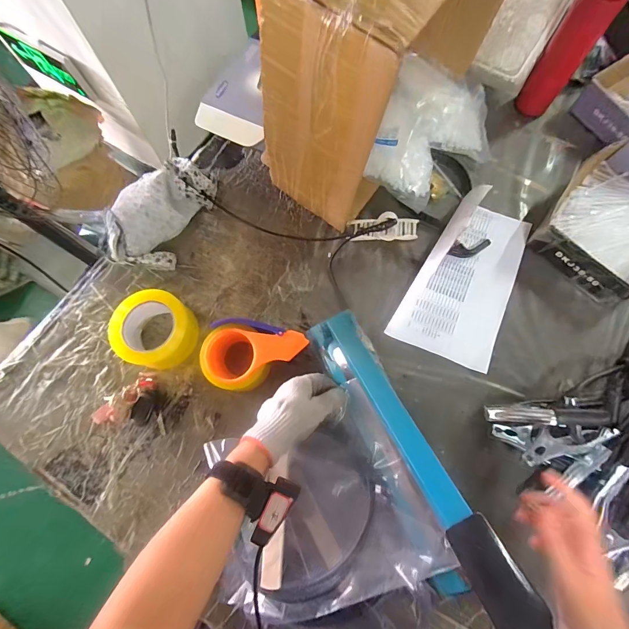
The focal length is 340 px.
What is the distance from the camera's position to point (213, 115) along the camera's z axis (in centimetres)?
65.7

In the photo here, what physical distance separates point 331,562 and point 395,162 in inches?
24.75

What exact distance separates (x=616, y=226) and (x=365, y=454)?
57.1 centimetres

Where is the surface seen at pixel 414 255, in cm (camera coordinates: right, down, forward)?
(18.1, -10.6, 62.3)

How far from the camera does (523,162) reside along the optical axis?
0.67m

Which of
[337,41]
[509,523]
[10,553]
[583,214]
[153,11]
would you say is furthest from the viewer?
[10,553]

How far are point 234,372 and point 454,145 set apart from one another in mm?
571

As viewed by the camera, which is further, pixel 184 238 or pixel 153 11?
pixel 153 11

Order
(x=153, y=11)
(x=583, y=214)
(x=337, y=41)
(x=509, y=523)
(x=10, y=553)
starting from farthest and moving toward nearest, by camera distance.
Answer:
(x=10, y=553) → (x=153, y=11) → (x=583, y=214) → (x=509, y=523) → (x=337, y=41)

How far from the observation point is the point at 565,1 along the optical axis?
1.953 ft

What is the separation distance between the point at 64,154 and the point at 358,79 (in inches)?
49.29

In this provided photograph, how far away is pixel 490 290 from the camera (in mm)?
590

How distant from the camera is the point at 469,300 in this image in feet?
1.92

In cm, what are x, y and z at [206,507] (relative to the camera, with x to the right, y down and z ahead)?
(-10.6, 18.9, 33.0)

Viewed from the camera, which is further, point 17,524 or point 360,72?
point 17,524

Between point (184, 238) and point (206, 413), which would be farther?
point (184, 238)

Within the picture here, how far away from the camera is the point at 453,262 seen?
61.0 centimetres

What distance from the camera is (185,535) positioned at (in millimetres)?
309

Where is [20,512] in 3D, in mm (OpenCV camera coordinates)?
(-995, 670, 1146)

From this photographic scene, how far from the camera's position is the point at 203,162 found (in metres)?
0.70

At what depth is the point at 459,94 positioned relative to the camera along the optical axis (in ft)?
2.16

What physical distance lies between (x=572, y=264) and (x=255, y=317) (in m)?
0.53

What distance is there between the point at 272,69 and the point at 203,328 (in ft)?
1.24
